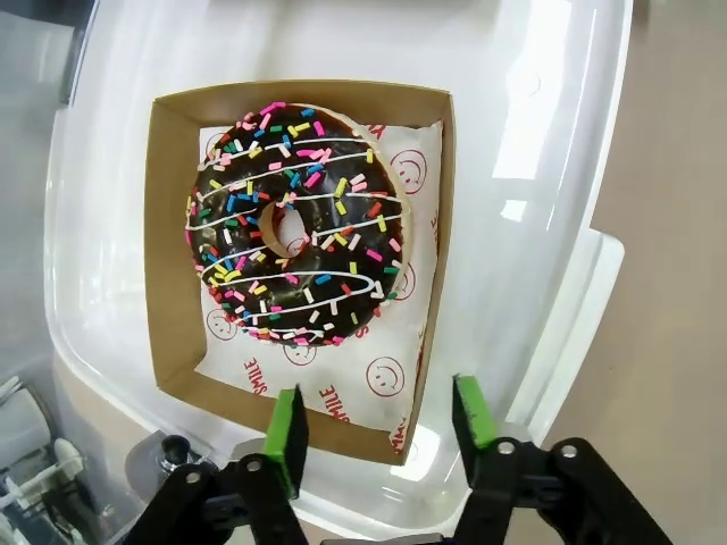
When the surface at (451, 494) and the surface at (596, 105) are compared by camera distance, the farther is the surface at (451, 494).
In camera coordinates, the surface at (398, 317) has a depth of 0.173 m.
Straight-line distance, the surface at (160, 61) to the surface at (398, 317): 0.185 m.
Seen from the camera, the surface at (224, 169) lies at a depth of 0.142 m.
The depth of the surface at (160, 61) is 0.185 m.
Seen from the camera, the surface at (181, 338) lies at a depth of 0.195 m.
